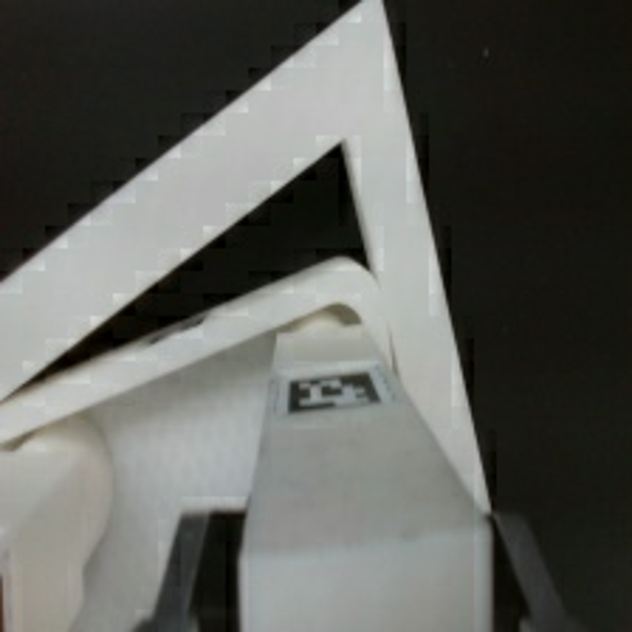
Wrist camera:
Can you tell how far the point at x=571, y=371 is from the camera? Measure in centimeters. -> It's about 18.4 cm away.
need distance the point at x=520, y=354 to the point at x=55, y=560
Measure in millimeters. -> About 177 mm, straight-line.
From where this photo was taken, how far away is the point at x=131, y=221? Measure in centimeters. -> Close to 14.6 cm.
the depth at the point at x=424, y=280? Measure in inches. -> 5.9 in from the camera.
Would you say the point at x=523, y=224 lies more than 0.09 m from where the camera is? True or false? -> True.
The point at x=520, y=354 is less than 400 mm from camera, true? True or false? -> True.
